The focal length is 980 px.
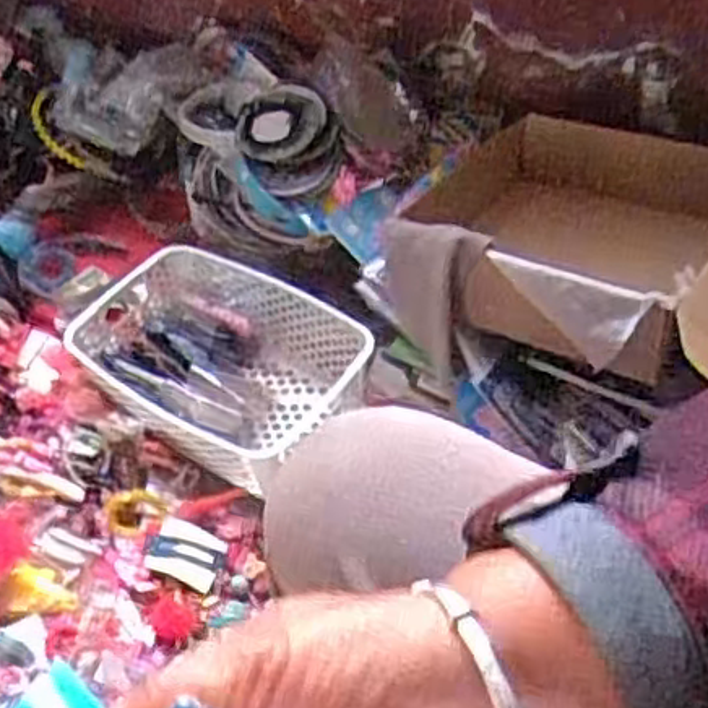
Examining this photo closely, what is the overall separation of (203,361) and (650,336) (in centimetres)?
46.1

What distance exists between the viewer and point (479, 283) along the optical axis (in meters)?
0.894

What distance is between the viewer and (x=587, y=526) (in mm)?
323

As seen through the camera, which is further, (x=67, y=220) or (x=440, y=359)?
(x=67, y=220)

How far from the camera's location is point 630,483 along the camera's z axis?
340mm

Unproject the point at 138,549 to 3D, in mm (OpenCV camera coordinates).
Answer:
(-204, 183, 930)

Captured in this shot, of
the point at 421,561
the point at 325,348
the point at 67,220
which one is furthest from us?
the point at 67,220

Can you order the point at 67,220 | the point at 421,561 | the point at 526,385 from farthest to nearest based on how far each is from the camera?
the point at 67,220
the point at 526,385
the point at 421,561

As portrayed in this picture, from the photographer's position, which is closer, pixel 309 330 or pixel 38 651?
pixel 38 651

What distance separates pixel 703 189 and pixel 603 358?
14.71 inches

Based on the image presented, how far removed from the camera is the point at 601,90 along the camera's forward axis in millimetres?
1287

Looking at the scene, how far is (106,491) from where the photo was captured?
38.69 inches

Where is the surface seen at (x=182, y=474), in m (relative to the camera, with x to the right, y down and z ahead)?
(-0.175, 0.122, 1.001)

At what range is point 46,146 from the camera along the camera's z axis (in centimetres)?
128.0

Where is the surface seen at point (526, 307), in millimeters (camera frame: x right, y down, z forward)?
(151, -43, 879)

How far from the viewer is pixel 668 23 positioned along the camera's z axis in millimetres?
1202

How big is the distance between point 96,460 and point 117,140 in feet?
1.585

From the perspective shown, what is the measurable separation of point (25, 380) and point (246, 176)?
336 millimetres

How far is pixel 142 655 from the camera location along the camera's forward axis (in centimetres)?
84.6

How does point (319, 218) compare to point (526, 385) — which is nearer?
point (526, 385)

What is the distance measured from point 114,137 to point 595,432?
74.7cm

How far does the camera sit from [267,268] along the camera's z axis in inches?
43.65

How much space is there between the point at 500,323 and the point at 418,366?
13.5 cm
